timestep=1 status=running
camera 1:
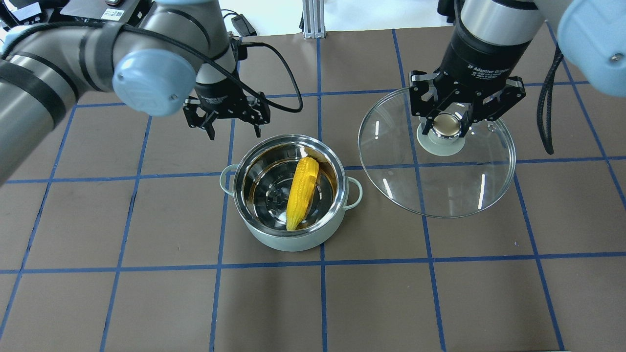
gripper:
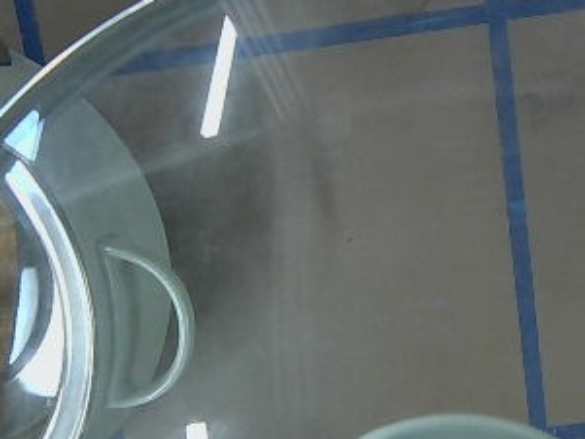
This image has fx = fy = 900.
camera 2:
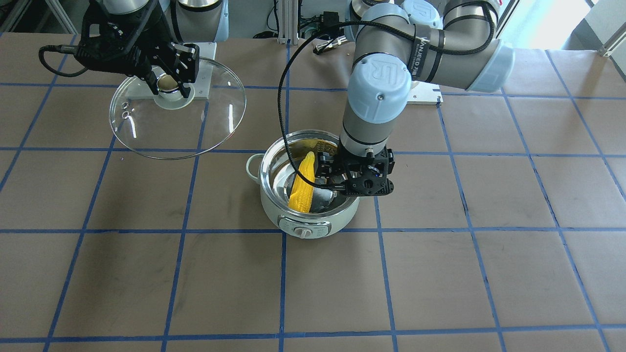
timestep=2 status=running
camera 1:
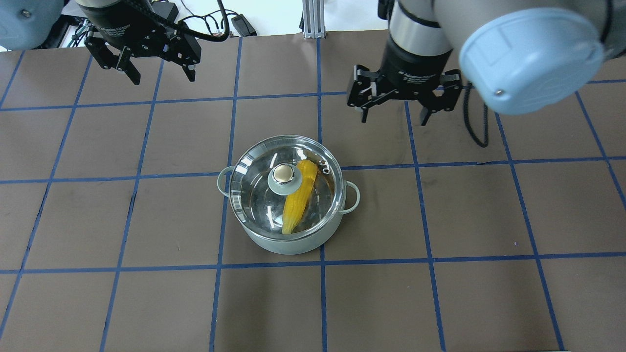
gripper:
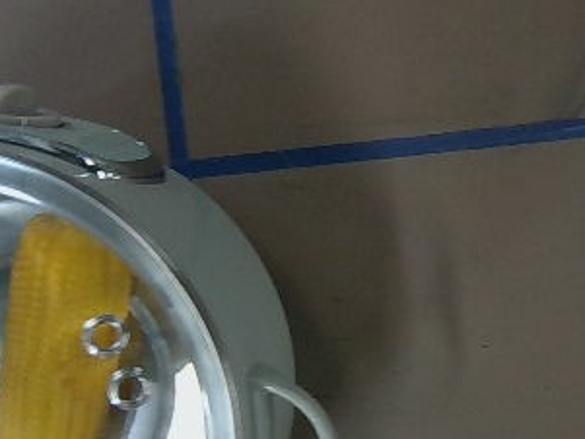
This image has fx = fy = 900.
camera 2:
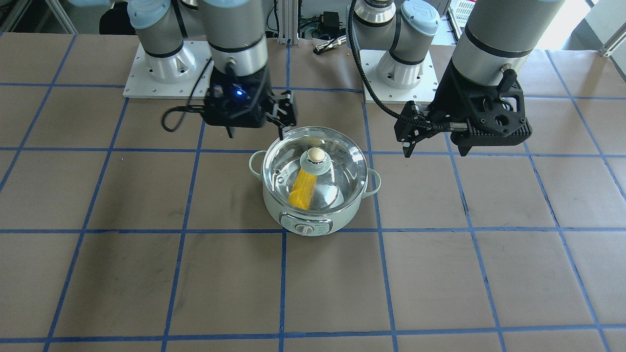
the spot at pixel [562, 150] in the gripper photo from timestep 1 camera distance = 46 cm
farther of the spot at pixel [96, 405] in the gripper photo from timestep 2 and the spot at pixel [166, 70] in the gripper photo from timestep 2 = The spot at pixel [166, 70] in the gripper photo from timestep 2
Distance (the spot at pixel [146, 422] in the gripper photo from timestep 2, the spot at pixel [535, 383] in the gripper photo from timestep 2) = 20 cm
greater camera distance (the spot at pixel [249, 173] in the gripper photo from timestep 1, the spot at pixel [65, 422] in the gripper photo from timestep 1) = The spot at pixel [249, 173] in the gripper photo from timestep 1
